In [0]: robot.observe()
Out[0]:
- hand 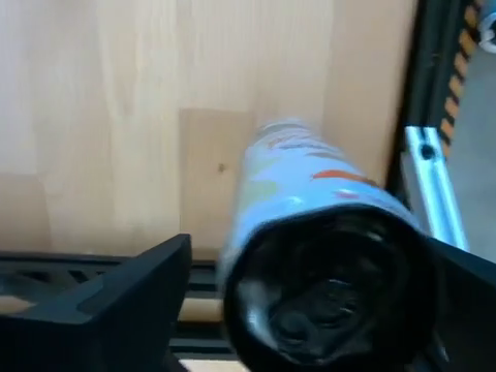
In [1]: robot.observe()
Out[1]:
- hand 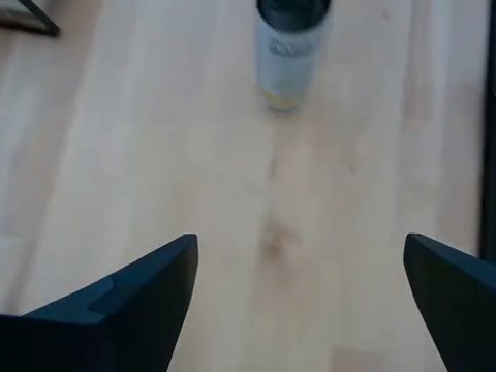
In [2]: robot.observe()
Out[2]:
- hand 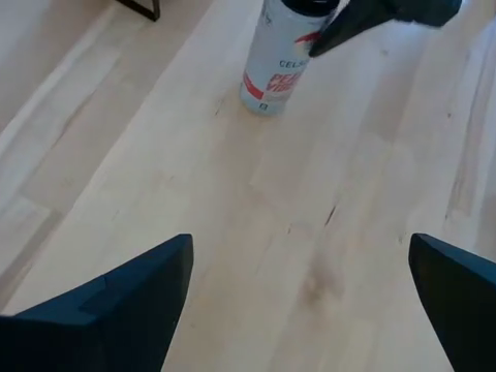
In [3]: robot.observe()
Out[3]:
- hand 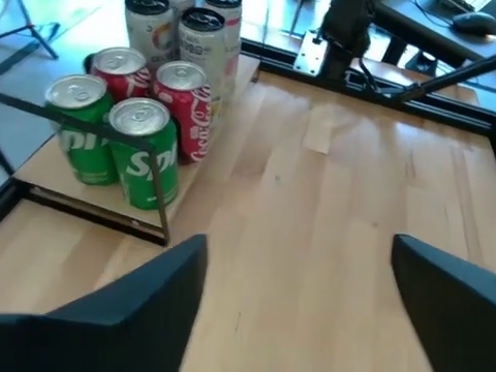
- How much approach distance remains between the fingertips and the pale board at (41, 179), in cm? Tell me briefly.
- Approximately 28.4 cm.
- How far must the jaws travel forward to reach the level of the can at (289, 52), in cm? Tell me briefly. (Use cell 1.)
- 18.0 cm ahead.
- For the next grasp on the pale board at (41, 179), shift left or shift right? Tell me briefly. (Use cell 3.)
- The answer is left.
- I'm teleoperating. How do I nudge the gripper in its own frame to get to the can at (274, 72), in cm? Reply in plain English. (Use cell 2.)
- Approximately 0.4 cm to the left, 5.1 cm up and 22.5 cm forward.
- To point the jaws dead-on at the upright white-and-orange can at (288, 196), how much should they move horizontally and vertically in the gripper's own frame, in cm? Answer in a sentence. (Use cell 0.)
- Move 0.4 cm to the left and 2.5 cm up to align with the upright white-and-orange can at (288, 196).
